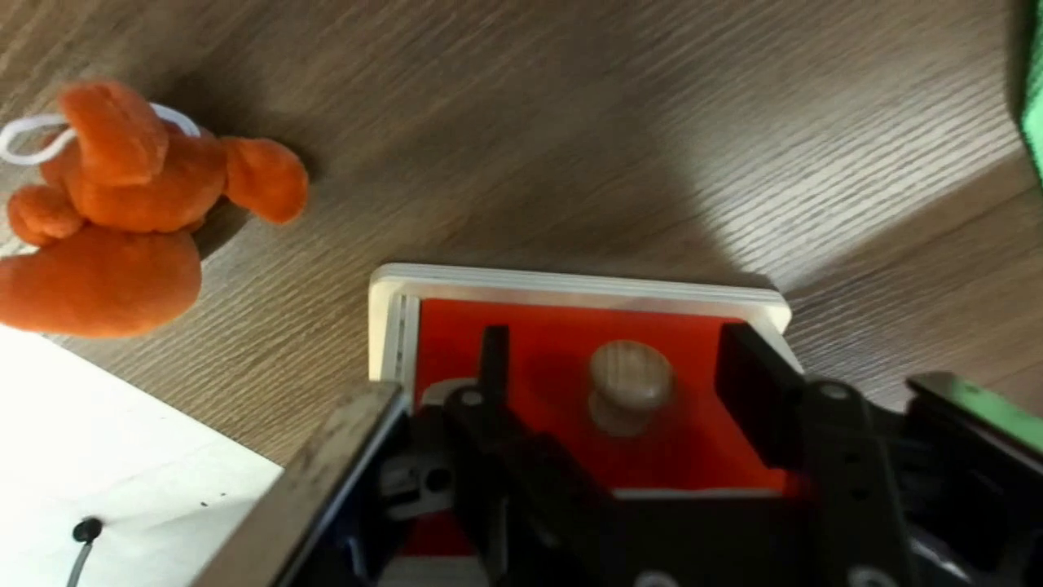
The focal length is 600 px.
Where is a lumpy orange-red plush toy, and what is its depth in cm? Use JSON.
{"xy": [121, 212], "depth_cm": 14.4}
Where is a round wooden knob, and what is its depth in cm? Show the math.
Pixel: (632, 378)
Edge pixels: (628, 437), (633, 342)
Size in pixels = √((633 − 628)² + (437 − 342)²) = 95 px
Real size ≈ 2.6 cm
Distance from the camera = focal length × real size ÷ size in pixels = 600 × 2.6 ÷ 95 = 16.4 cm
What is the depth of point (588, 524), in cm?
8.3
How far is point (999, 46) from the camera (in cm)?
15.9
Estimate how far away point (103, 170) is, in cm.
12.8
